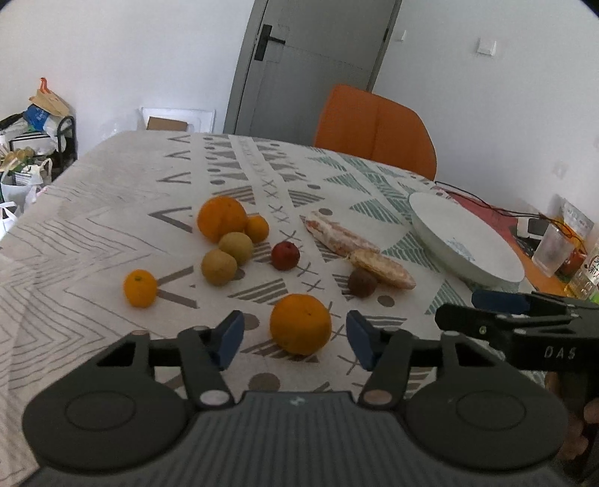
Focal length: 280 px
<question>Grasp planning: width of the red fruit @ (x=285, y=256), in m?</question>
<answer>0.025</answer>
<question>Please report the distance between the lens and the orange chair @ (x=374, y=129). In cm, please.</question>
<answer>83.7</answer>
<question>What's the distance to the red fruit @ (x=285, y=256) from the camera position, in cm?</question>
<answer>22.9</answer>
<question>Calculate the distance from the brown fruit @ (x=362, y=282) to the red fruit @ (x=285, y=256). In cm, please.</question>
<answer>6.7</answer>
